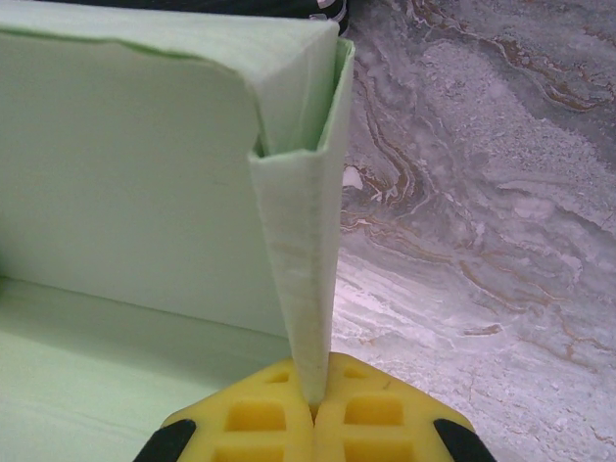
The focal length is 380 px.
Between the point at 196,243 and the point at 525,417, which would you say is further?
the point at 525,417

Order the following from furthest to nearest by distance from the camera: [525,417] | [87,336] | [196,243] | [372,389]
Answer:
[525,417]
[87,336]
[196,243]
[372,389]

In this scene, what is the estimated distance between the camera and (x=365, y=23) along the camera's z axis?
12.83 inches

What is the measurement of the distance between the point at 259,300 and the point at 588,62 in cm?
29.4

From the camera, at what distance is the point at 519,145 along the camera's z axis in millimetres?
274

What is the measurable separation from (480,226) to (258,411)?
0.245 metres

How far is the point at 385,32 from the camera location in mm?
319

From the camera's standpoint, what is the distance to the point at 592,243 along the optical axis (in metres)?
0.250

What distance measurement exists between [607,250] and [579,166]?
2.32 inches

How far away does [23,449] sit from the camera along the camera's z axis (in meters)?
0.115

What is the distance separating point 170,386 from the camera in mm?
125

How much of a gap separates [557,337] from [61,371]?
27.6cm

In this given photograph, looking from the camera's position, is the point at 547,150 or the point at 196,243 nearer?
the point at 196,243

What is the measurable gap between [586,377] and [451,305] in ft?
0.297

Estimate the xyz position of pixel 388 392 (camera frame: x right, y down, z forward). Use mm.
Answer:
(15, 31, 72)

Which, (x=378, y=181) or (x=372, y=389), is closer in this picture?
(x=372, y=389)

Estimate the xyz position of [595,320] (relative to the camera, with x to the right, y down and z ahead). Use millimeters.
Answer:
(186, 58, 243)

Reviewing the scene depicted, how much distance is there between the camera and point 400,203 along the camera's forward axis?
29.4 centimetres

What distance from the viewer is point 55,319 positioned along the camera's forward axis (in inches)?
5.50

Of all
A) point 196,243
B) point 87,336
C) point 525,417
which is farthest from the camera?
point 525,417

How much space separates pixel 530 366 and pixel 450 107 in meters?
0.194

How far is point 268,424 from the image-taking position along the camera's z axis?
7.3cm

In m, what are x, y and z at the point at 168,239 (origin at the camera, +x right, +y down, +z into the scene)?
(-0.042, 0.003, 0.116)
